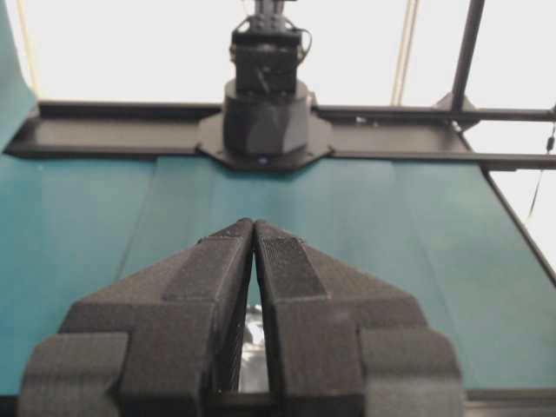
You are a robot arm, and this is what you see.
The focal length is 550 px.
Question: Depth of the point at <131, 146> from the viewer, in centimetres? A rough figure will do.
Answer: It's 78 cm away.

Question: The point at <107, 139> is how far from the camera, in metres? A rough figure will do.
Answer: It's 0.80 m away.

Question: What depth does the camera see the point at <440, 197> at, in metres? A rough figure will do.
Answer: Roughly 0.71 m.

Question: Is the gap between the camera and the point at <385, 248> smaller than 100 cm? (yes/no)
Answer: yes

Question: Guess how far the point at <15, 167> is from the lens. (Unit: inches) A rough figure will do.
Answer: Around 29 in.

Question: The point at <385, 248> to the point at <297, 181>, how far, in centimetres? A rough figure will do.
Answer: Straight line: 17 cm.

